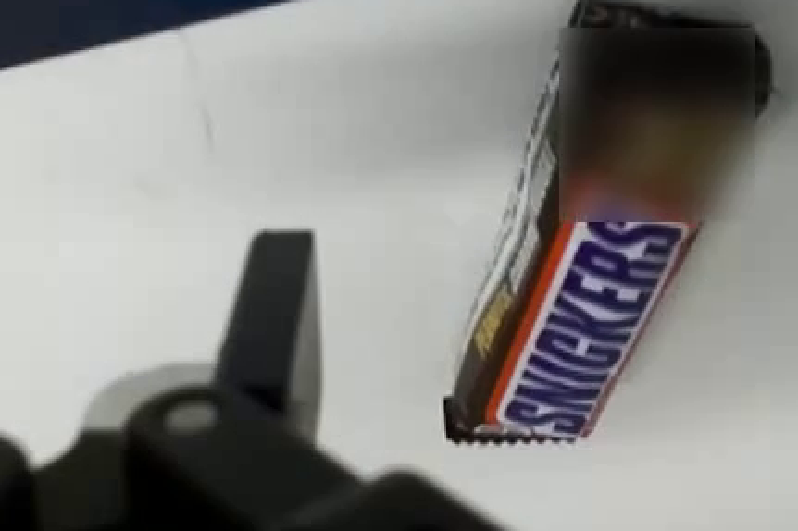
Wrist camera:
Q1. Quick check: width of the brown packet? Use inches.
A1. 1.2

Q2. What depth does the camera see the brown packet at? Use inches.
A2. 8.7

